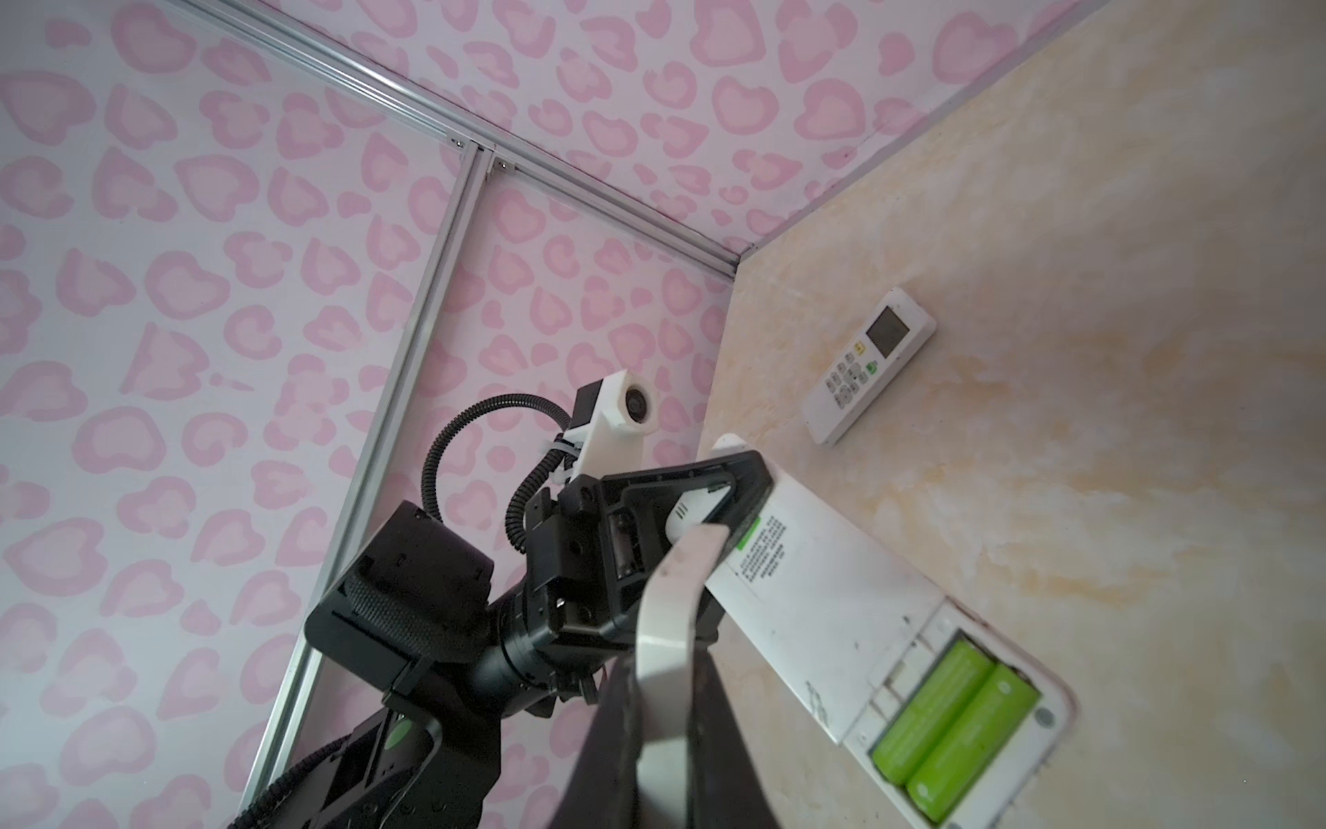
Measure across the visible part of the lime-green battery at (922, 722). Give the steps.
Real size ≈ 4.3 cm
Edges: (883, 774), (979, 649)
Apparent size = √((979 − 883)² + (774 − 649)²) = 158 px
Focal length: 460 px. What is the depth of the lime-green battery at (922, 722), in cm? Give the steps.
Depth = focal length × real size ÷ apparent size = 460 × 4.3 ÷ 158 = 12.5 cm
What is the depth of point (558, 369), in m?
0.672
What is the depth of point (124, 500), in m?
0.491
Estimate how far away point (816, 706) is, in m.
0.146
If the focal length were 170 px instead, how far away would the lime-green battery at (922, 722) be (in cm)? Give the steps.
Depth = focal length × real size ÷ apparent size = 170 × 4.3 ÷ 158 = 4.6 cm
